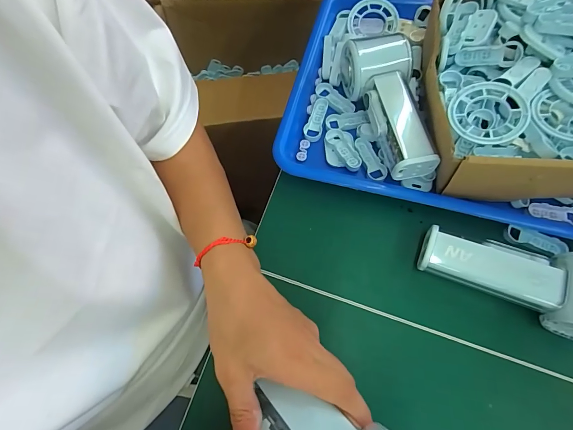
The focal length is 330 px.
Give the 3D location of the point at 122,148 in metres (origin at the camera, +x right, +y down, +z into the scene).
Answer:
(-0.103, -0.042, 0.204)

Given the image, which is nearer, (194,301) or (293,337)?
(293,337)

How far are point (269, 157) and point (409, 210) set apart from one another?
0.933 feet

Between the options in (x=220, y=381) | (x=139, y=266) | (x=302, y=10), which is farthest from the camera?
(x=302, y=10)

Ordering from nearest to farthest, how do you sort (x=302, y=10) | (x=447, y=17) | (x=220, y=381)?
(x=220, y=381), (x=447, y=17), (x=302, y=10)

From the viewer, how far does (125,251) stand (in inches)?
8.91

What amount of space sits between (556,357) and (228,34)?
0.829 meters

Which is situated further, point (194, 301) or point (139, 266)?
point (194, 301)

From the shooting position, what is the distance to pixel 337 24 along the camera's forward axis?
38.3 cm

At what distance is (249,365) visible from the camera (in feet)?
0.690

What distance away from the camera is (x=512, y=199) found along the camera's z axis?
294 millimetres

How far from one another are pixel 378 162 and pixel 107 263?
0.822 feet

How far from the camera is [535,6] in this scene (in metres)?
0.276

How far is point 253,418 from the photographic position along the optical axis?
0.210m

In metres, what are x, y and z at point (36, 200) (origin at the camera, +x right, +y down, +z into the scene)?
(-0.128, -0.008, 0.167)

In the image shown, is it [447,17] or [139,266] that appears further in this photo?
[447,17]

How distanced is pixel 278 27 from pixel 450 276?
2.323 ft

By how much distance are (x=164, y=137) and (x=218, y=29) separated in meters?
0.618

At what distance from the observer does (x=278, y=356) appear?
0.205 meters

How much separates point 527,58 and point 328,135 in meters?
0.177

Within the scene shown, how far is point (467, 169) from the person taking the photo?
252 mm

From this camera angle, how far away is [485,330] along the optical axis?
274 millimetres

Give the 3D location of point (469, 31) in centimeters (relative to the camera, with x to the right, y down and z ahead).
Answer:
(16.4, -16.4, 29.2)
